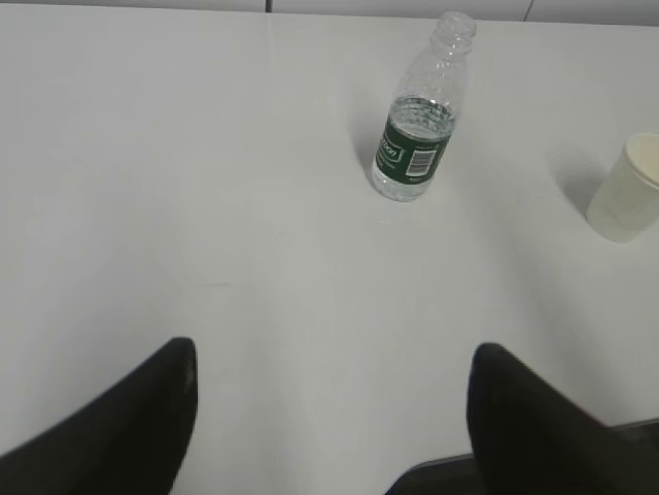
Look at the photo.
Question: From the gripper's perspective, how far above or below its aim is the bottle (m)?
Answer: up 0.014

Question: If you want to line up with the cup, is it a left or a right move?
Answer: right

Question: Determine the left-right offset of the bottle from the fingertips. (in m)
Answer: right 0.073

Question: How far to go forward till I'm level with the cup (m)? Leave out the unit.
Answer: 0.337

